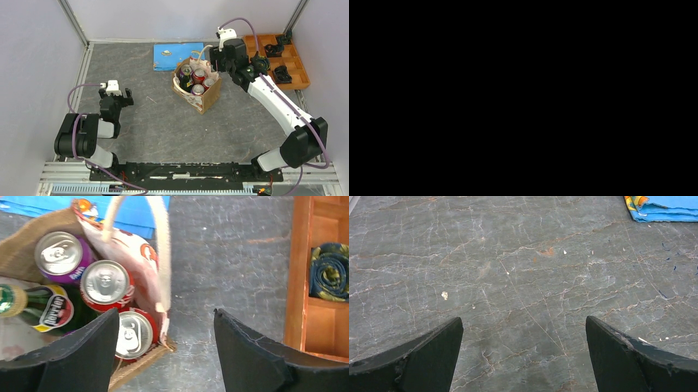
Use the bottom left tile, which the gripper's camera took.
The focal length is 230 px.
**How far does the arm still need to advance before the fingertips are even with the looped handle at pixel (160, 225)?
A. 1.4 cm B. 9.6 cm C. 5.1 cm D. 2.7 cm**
C.

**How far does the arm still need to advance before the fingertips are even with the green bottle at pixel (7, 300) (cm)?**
3.0 cm.

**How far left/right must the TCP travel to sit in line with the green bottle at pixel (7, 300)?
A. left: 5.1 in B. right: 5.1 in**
A.

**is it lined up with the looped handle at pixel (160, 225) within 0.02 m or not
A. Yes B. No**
B.

